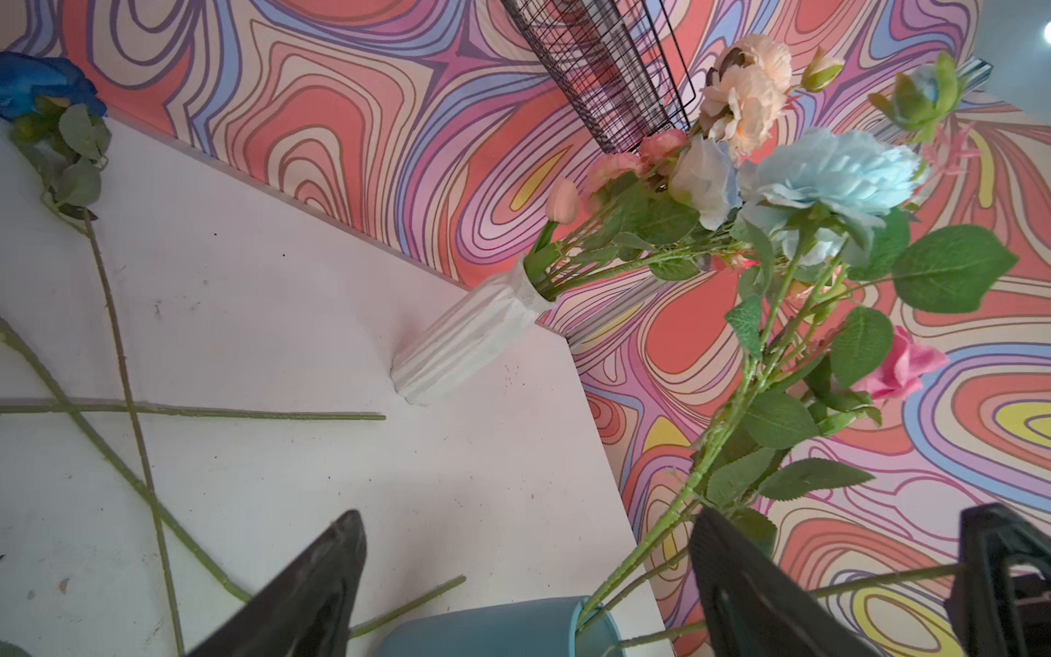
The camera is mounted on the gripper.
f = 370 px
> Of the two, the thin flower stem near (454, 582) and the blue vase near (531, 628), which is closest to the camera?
the blue vase
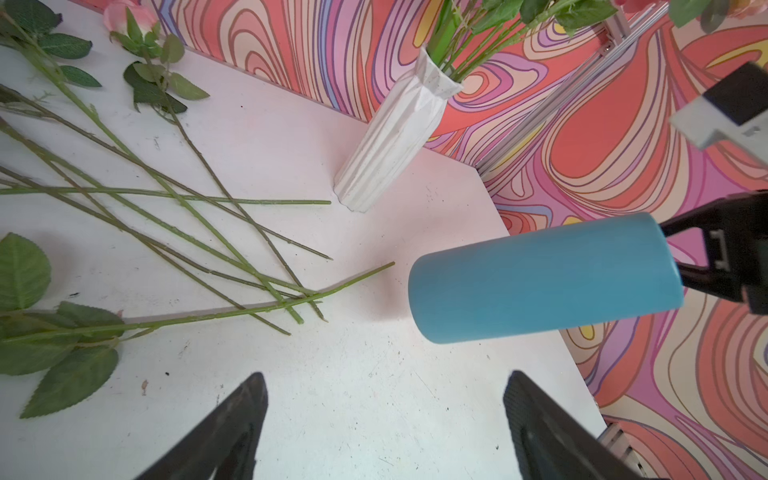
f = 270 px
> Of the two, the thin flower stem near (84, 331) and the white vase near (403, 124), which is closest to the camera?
the thin flower stem
